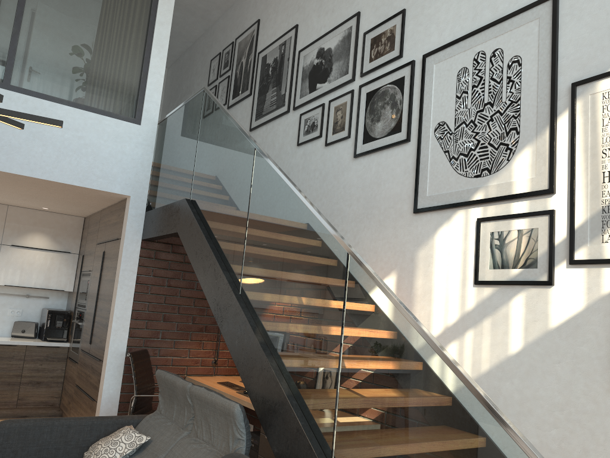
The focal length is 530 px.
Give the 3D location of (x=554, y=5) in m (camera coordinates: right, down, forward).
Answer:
(1.43, -1.28, 3.03)

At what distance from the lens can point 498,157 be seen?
3.19 m

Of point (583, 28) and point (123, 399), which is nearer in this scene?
point (583, 28)

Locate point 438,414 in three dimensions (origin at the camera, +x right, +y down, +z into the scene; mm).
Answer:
(465, 643, 1835)

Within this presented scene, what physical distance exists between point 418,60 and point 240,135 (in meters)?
1.47

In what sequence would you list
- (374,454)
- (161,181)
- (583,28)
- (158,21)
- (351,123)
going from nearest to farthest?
(374,454), (583,28), (351,123), (161,181), (158,21)

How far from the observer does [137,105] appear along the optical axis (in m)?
5.14

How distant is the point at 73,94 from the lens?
4.84 m

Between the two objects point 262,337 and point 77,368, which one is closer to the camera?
point 262,337

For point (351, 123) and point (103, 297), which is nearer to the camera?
point (351, 123)

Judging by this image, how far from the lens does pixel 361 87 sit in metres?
4.48

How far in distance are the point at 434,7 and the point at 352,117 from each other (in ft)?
3.55

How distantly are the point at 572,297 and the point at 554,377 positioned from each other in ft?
1.37

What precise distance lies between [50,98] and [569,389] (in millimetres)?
4577

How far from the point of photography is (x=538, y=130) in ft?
9.81

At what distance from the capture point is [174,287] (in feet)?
17.0

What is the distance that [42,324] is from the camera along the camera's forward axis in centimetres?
641

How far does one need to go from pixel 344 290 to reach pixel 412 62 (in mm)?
2296

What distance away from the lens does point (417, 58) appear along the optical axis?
3975 mm

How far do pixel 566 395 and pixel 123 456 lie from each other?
99.2 inches

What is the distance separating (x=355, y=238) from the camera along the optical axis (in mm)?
4250

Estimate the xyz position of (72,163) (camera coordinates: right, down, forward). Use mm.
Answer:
(-2084, -586, 4745)

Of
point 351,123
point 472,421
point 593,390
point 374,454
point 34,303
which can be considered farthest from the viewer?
point 34,303
